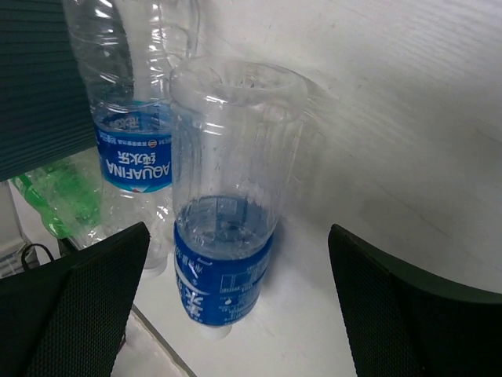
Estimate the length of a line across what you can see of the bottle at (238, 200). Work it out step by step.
Actual size ≈ 16.4 cm
Endpoints: (238, 60), (238, 320)
Size in pixels = 320 - 60 = 260 px
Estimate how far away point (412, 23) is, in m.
0.123
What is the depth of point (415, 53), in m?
0.126
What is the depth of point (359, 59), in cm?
14.0
